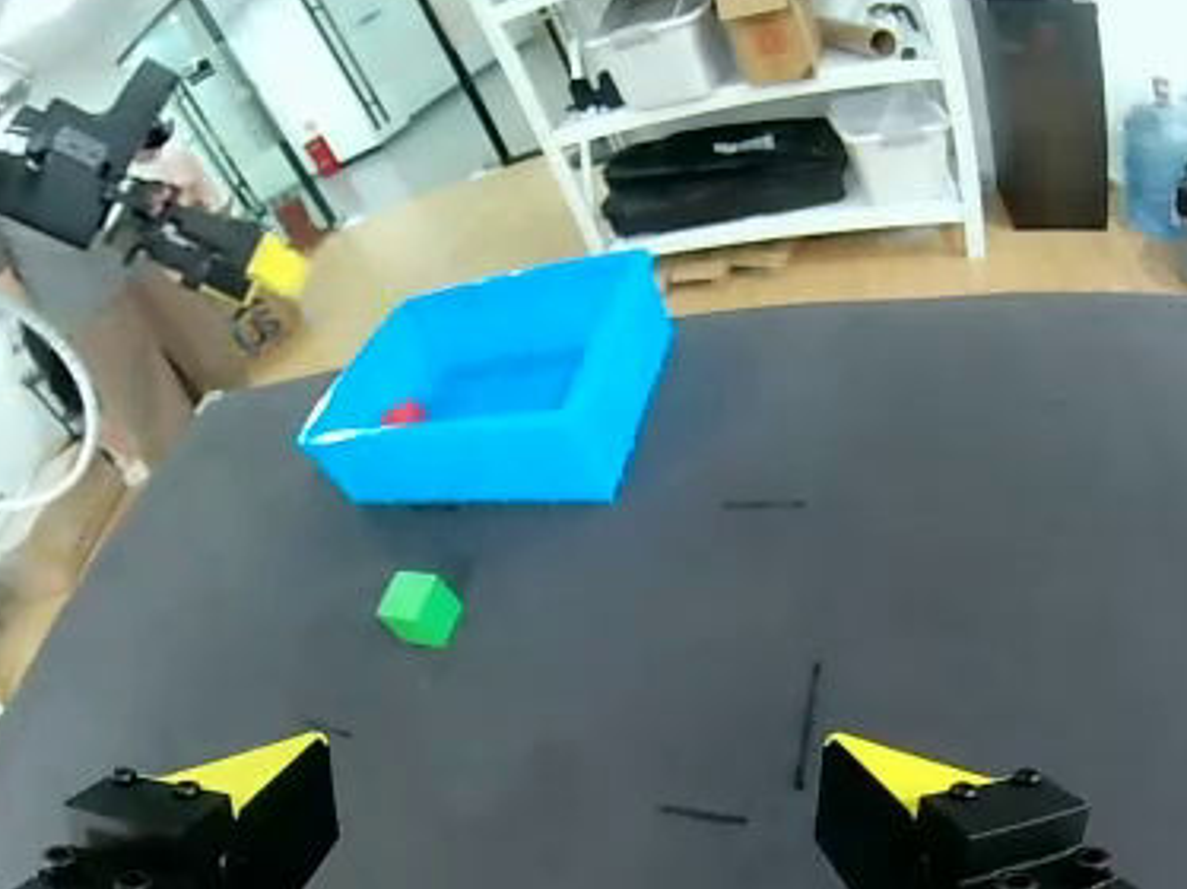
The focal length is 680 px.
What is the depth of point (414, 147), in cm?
353.0
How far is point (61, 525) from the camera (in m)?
2.052
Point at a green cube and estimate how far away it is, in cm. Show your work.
Location: (420, 608)
Endpoints: (385, 591), (456, 627)
Apparent size = √((456 - 385)² + (627 - 591)²) = 80 px
True size ≈ 4.5 cm
Distance = focal length × true size / apparent size = 680 × 4.5 / 80 = 38.2 cm
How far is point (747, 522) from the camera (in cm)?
34.3
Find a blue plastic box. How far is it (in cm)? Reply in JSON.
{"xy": [531, 369], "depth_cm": 50.7}
